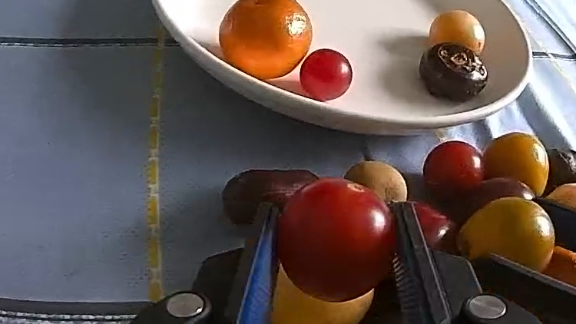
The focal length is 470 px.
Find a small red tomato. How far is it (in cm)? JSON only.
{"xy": [326, 74], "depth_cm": 23.8}
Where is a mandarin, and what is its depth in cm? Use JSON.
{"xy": [266, 34], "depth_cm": 22.6}
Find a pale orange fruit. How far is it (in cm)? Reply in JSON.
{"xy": [456, 32], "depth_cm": 29.8}
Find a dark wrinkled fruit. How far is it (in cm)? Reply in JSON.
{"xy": [452, 73], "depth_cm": 26.7}
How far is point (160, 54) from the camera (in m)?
0.261
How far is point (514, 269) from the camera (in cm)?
14.1
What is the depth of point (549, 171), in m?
0.240
